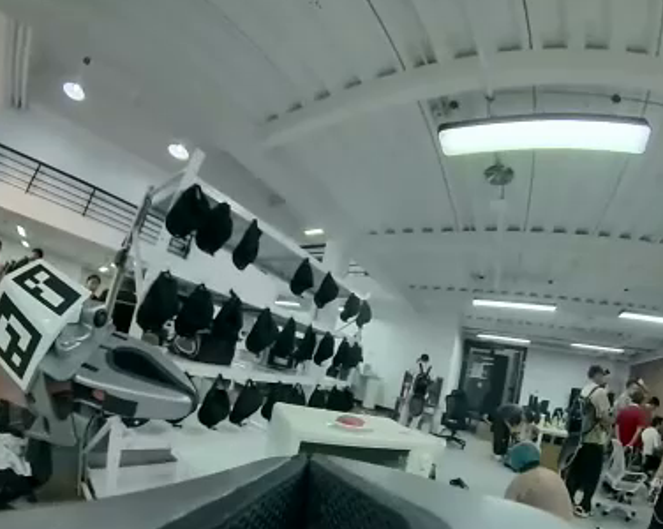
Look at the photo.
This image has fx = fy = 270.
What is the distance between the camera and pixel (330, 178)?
275.2 centimeters

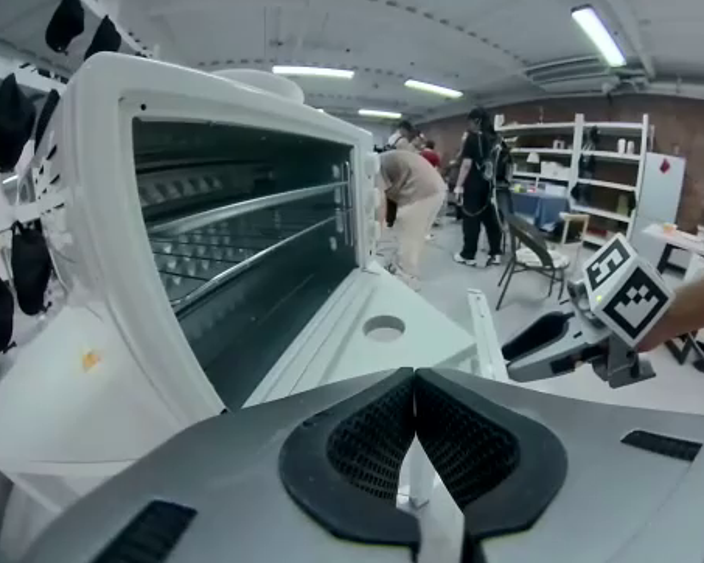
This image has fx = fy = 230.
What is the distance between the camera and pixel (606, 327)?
13.6 centimeters

